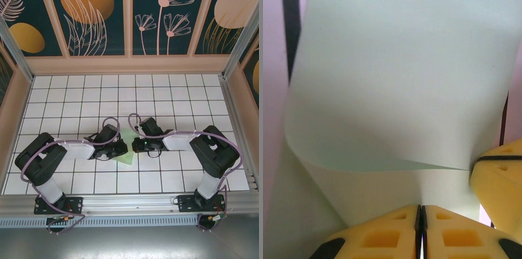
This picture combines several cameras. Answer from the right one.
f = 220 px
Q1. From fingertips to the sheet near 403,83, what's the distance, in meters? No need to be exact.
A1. roughly 0.05 m

